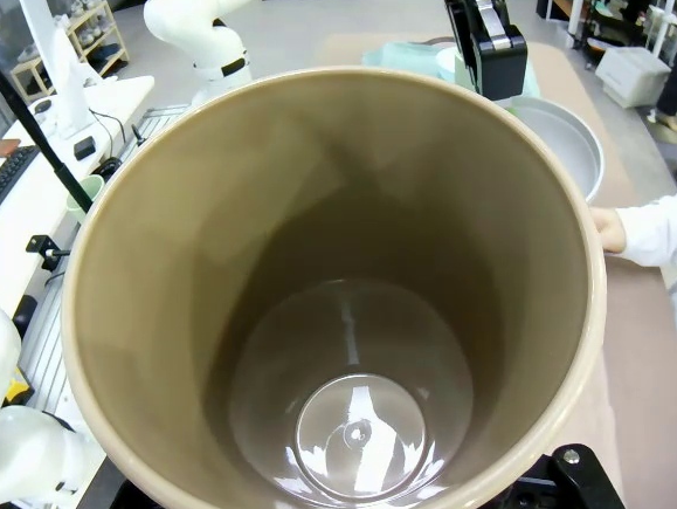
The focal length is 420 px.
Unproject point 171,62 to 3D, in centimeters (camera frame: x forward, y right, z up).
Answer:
(281.4, -126.4, 145.1)

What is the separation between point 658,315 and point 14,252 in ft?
3.90

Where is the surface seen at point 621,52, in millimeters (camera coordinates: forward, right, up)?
(1899, 1651, 1206)

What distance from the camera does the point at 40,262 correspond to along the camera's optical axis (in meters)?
0.75

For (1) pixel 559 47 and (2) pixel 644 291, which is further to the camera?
(1) pixel 559 47

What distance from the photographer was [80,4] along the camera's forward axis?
240.7 centimetres

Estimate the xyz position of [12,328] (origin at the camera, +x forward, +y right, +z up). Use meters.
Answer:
(0.313, -0.309, -0.067)

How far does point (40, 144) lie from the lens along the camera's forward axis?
499 millimetres

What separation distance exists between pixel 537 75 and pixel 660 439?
2.380 ft

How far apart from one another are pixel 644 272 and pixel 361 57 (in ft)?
2.28

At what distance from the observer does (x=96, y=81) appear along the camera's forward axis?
1.06m

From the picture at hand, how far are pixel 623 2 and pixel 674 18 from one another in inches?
14.94

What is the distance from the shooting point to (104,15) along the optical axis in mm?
2676

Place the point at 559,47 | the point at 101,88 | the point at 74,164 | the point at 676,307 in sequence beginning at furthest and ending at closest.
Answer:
the point at 559,47 → the point at 101,88 → the point at 74,164 → the point at 676,307

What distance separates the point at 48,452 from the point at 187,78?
275.1 centimetres

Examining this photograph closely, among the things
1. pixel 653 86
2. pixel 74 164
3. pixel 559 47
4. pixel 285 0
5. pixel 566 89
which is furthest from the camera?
pixel 285 0

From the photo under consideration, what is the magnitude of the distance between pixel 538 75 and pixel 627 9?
2213 millimetres

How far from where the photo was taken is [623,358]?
41.7 cm

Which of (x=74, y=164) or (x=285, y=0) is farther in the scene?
(x=285, y=0)

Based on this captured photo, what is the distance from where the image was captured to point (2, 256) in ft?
2.46

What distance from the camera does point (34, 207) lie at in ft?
2.72

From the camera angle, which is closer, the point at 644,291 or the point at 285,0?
the point at 644,291

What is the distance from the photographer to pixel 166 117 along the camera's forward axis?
40.70 inches
